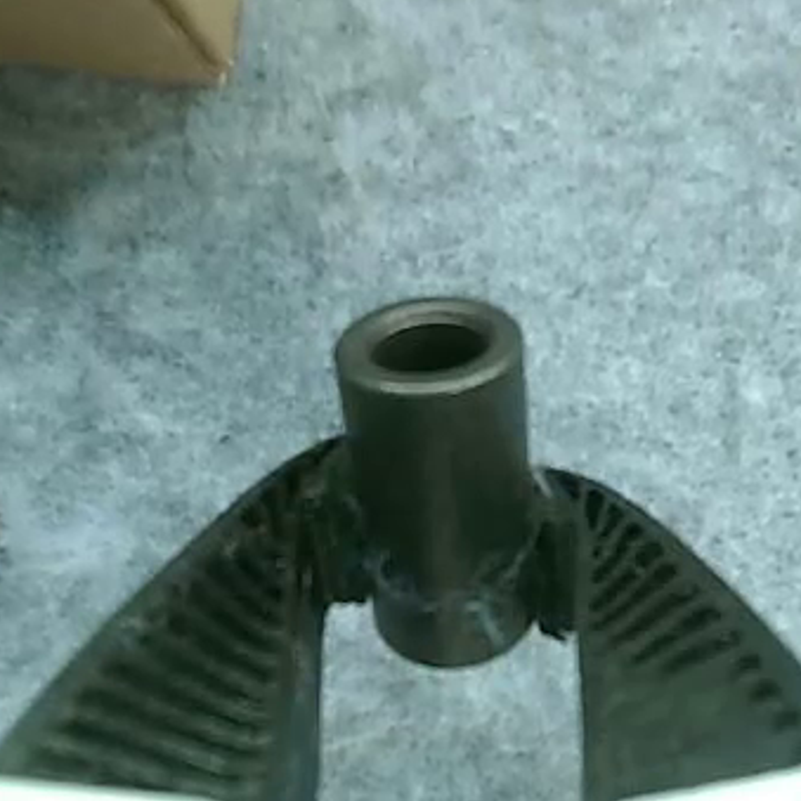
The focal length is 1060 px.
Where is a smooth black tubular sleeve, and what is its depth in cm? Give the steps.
Position in the image: (433, 608)
Edges: (351, 492), (532, 473)
Apparent size = √((532 - 351)² + (492 - 473)²) = 182 px
Real size ≈ 1.8 cm
Distance from the camera = focal length · real size / apparent size = 1060 · 1.8 / 182 = 10.5 cm
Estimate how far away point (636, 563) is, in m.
0.104
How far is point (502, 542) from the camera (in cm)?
10.5
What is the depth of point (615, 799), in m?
0.076
